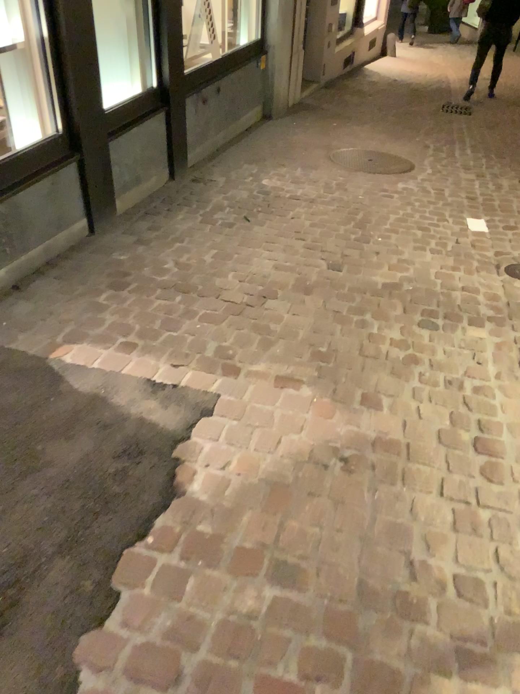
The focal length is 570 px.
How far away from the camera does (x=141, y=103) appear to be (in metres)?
3.37

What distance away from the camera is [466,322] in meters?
2.55

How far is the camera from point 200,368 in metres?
2.09

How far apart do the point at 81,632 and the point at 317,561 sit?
0.57 metres

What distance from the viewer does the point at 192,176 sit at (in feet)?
13.2

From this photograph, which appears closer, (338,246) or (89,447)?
(89,447)

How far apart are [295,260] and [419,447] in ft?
4.63

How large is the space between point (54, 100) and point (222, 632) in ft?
7.97

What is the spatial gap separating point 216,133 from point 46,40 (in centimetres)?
218

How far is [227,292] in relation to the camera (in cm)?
261

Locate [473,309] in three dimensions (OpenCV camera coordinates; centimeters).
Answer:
(100, -14, 267)

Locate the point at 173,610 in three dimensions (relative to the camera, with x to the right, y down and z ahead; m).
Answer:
(-0.19, 0.61, 1.29)

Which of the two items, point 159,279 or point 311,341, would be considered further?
point 159,279

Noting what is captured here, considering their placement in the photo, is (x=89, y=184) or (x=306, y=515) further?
(x=89, y=184)

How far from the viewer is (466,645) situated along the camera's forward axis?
50.2 inches

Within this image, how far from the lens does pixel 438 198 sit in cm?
403

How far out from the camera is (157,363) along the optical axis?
210 centimetres

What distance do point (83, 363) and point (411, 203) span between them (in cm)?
267

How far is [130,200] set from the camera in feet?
11.3

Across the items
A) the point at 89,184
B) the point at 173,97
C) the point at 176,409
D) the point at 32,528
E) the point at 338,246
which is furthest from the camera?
the point at 173,97

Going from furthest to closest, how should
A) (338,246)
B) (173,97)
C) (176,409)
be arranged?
(173,97) → (338,246) → (176,409)

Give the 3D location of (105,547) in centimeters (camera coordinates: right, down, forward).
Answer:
(-38, 52, 143)

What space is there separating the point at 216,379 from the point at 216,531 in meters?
0.66
